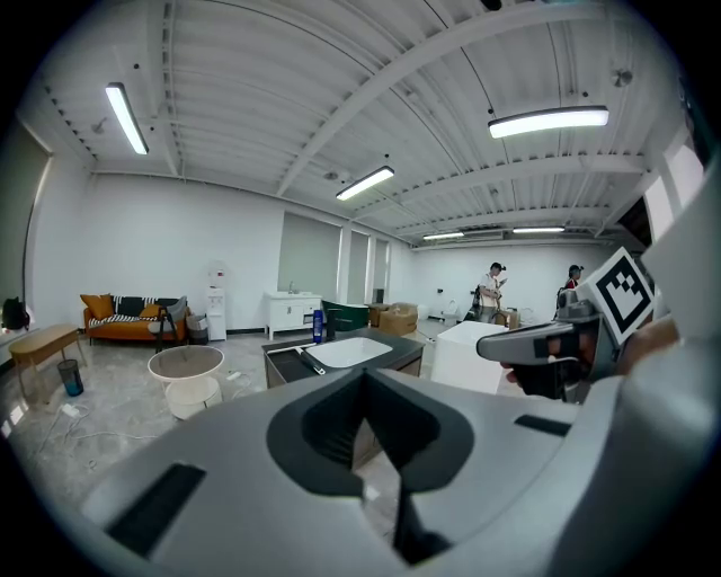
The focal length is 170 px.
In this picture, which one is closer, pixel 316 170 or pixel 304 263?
pixel 316 170

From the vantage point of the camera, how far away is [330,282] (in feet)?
13.584

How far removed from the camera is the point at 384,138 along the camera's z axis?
65.13 inches

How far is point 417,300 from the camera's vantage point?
6035 millimetres

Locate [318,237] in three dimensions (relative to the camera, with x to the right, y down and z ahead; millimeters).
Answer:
(-1010, -1194, 3820)

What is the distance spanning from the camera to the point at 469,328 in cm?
224.4

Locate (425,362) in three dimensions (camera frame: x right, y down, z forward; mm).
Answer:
(942, 1098, 2312)

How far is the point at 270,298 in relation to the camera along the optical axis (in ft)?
8.710

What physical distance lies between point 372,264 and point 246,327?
360.9 centimetres

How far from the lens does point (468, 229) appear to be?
14.060 ft

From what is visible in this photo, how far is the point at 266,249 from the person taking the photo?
2.982m

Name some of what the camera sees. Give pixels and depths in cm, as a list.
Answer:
- squeegee [308,361]: 64.5 cm

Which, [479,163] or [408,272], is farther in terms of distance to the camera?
[408,272]

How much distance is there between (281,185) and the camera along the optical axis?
2.573 m

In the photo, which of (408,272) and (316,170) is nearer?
(316,170)

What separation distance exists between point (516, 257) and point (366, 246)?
14.398ft

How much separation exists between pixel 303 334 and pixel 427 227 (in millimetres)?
4115

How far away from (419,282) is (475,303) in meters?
3.339
